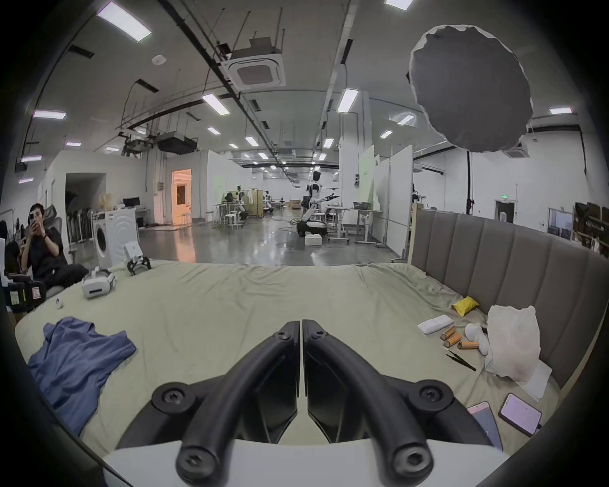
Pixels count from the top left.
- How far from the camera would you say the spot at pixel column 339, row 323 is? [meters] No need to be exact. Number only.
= 0.51
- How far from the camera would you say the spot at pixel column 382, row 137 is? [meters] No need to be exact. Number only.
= 6.03
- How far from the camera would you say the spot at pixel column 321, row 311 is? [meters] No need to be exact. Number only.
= 0.58
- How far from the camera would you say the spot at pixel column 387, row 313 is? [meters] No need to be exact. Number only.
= 0.55
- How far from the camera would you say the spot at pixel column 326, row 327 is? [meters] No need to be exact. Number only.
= 0.50
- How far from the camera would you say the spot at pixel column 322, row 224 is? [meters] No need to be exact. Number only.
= 4.10
